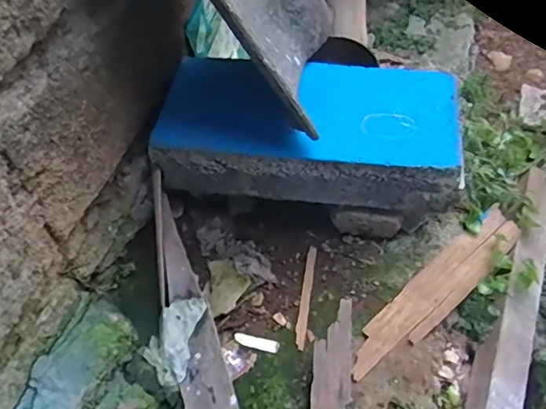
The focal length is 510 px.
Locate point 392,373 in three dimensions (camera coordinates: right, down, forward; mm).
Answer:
(145, 206, 625)

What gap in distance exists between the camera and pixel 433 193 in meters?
0.654

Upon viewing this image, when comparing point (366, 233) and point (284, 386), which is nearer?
point (284, 386)

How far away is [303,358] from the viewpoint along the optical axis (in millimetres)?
656

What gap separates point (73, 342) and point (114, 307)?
75 mm

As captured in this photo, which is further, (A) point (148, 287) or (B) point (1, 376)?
(A) point (148, 287)

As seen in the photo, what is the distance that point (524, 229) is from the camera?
0.757m

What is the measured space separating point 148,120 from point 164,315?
27.0 centimetres

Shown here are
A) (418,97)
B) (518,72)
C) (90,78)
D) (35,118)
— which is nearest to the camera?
(35,118)

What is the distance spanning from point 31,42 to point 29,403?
386 mm

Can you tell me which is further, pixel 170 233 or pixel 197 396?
pixel 170 233

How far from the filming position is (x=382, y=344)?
2.119 ft

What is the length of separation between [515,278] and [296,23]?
46.2 cm

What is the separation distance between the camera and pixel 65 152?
0.558 m

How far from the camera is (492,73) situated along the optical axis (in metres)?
1.096

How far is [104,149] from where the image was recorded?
62.6 cm

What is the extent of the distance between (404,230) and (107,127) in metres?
0.432

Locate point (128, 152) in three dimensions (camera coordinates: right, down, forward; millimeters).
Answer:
(-195, -71, 693)

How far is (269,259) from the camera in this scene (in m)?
0.745

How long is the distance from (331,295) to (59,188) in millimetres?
373

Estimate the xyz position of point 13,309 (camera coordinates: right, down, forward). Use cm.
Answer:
(-26.6, 10.8, 52.8)

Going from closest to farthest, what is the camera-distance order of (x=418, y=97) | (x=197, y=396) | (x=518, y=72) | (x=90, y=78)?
1. (x=90, y=78)
2. (x=197, y=396)
3. (x=418, y=97)
4. (x=518, y=72)

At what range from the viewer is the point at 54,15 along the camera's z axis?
19.44 inches
